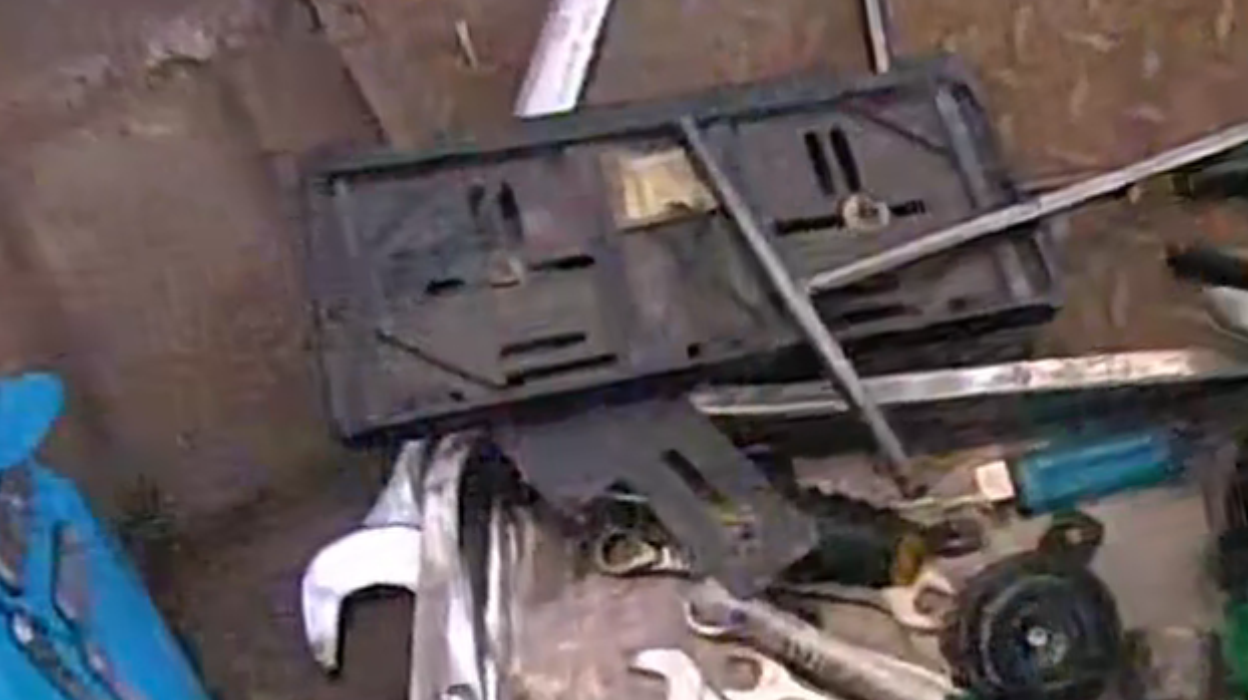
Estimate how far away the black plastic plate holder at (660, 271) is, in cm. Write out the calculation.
Edge pixels: (308, 305), (1012, 189)
Physical size ≈ 28.7 cm
Apparent size = sqrt((1012 - 308)^2 + (305 - 189)^2) = 713 px
Focal length ≈ 1490 px
Distance from the camera = focal length * physical size / apparent size = 1490 * 28.7 / 713 = 60.0 cm
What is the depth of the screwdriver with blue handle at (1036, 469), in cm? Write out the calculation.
Edge pixels: (907, 505), (1196, 447)
Physical size ≈ 11.7 cm
Apparent size = sqrt((1196 - 907)^2 + (505 - 447)^2) = 295 px
Distance from the camera = focal length * physical size / apparent size = 1490 * 11.7 / 295 = 59.1 cm
